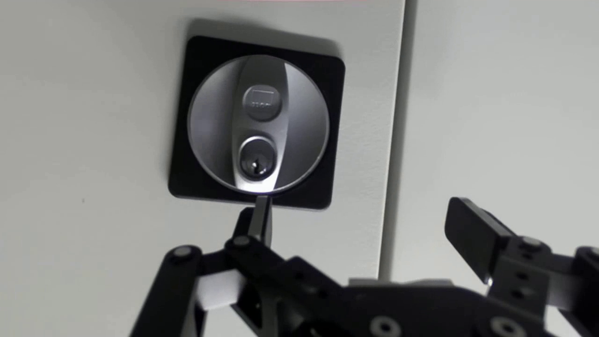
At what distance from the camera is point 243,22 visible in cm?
17.7

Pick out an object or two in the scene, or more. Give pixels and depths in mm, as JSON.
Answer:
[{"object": "round metallic handle", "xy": [259, 122], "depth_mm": 160}, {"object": "black square plate", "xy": [185, 180], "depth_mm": 167}, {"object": "keyhole", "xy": [257, 164], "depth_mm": 163}]

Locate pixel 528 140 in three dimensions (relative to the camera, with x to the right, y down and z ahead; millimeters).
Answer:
(144, -17, 197)

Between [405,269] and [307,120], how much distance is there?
102 mm

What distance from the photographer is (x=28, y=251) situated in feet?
0.524

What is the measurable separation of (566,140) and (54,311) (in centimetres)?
30.6

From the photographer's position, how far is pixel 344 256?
0.179m

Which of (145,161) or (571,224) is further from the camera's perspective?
(571,224)

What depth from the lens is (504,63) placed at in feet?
0.646

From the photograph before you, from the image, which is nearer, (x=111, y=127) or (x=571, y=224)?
(x=111, y=127)

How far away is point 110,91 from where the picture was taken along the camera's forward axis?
6.58 inches

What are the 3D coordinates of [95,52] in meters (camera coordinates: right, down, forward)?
(-0.103, -0.060, 0.167)

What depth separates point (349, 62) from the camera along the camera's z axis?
184 millimetres

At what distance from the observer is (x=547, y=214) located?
19.7 cm

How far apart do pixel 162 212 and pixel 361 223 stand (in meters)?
0.108

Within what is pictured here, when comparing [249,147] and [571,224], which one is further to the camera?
[571,224]

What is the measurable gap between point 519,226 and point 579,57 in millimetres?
115

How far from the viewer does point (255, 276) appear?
97 mm
